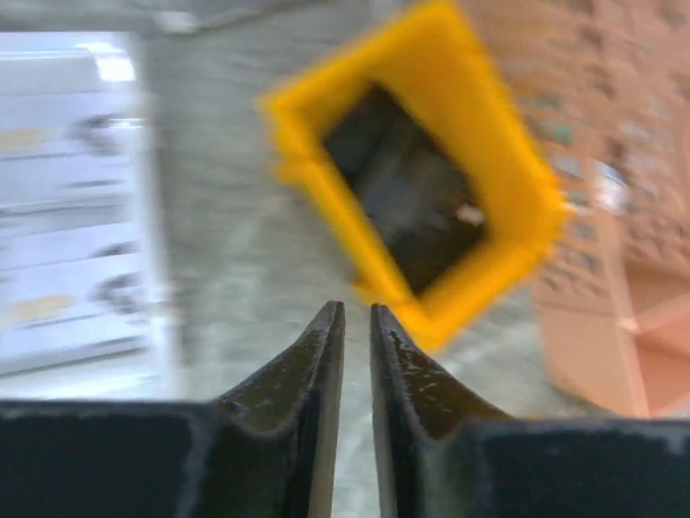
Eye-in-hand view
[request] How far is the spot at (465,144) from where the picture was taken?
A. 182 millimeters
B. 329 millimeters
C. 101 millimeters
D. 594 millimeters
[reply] B
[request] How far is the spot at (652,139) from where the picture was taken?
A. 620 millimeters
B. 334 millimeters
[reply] B
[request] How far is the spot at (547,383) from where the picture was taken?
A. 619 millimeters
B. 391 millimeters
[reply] B
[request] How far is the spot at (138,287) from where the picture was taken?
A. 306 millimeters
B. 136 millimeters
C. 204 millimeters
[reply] A
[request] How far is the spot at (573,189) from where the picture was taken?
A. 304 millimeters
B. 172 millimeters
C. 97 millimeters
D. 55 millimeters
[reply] A
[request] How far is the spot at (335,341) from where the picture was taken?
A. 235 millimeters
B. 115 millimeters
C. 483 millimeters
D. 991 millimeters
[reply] B
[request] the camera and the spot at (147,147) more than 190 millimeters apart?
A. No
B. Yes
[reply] B
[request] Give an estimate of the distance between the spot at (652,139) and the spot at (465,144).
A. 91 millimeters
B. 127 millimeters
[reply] B
